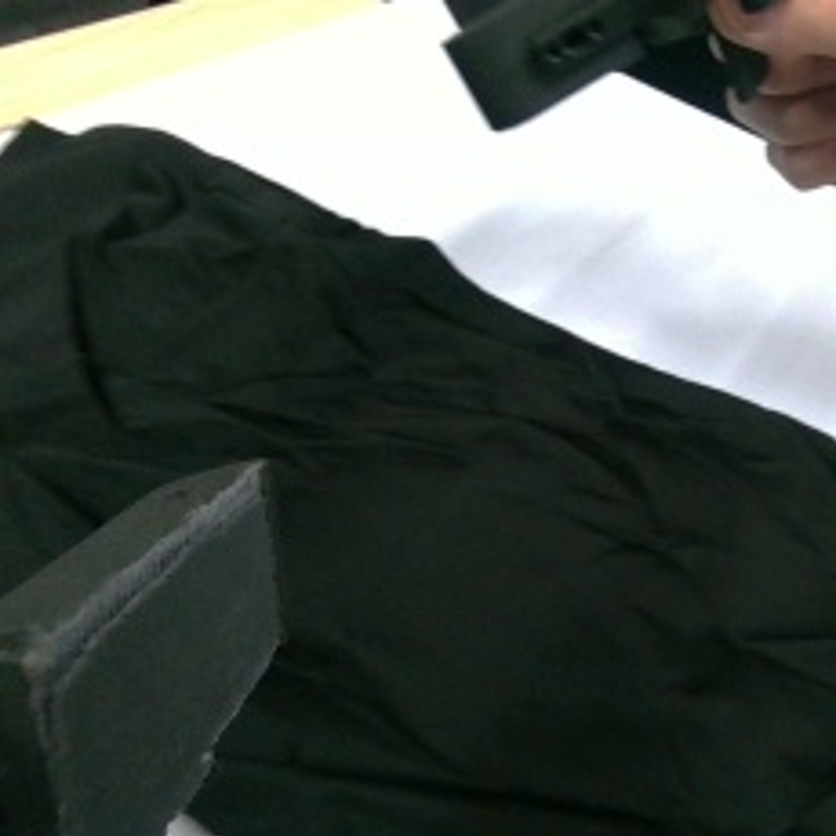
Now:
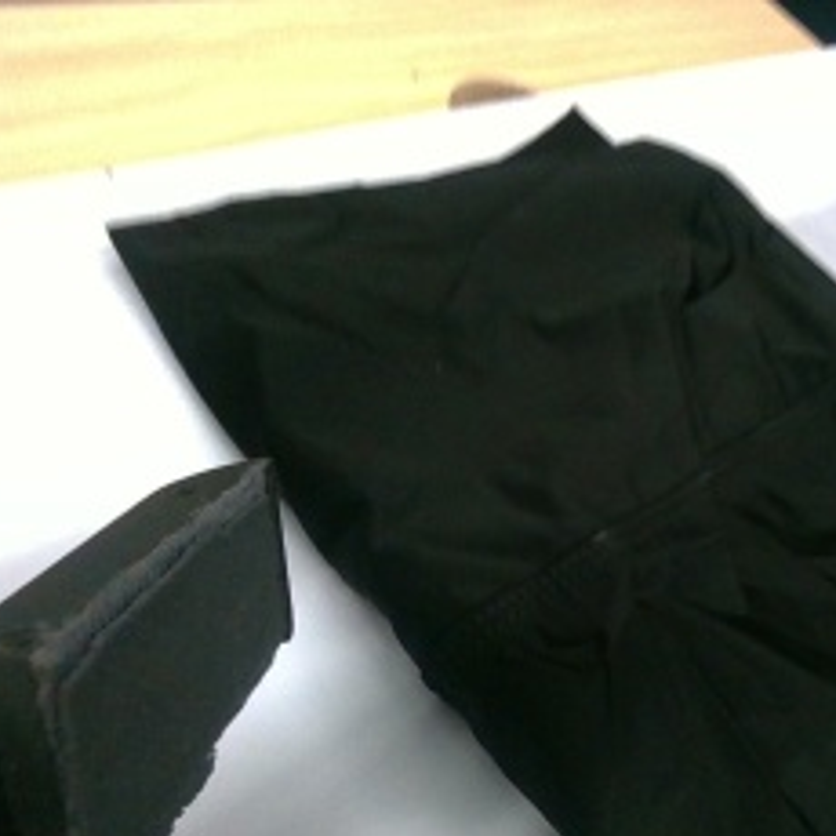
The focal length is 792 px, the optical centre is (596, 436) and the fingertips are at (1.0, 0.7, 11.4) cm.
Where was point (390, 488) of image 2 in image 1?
out of view
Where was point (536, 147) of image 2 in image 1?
[2, 157]
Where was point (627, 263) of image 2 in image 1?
[65, 226]
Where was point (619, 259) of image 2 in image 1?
[59, 225]
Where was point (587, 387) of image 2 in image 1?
[8, 328]
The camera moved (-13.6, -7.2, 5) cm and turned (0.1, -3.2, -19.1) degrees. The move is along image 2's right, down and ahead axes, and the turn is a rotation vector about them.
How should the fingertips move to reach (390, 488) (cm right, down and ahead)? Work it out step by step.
In image 1: out of view, so can't triangulate
Depth ≈ 15.5 cm
Right of the camera = (x - centre x) * depth / focal length = (390 - 596) * 15.5 / 792 = -4.0 cm
Down from the camera = (y - centre y) * depth / focal length = (488 - 436) * 15.5 / 792 = 1.0 cm
From the fingertips = (right, down, depth) - fingertips = (-4.0, 1.0, 15.5) - (1.0, 0.7, 11.4) = (-5.0, 0.3, 4.1) cm
Between the fingers? no
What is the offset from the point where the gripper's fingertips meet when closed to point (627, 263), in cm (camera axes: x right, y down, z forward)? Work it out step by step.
In image 1: (65, 226)
Lens distortion: small
Without the rotation = (65, 226) rotated by (-0.1, 3.2, 19.1) degrees = (219, 84)
Disparity in x = 219 - 627 = -408 px
Pixels from centre = 219 - 596 = -377 px
Depth = (focal length * move right - pixels from centre * move ahead) / disparity = (792 * (-13.6) - (-377) * 5) / (-408) = (-10771.2 - (-1885)) / (-408) = -8886.2 / (-408) = 21.8 cm
Right of the camera = (x - centre x) * depth / focal length = (627 - 596) * 21.8 / 792 = 0.9 cm
Down from the camera = (y - centre y) * depth / focal length = (263 - 436) * 21.8 / 792 = -4.8 cm
From the fingertips = (right, down, depth) - fingertips = (0.9, -4.8, 21.8) - (1.0, 0.7, 11.4) = (-0.1, -5.5, 10.4) cm
Between the fingers? no
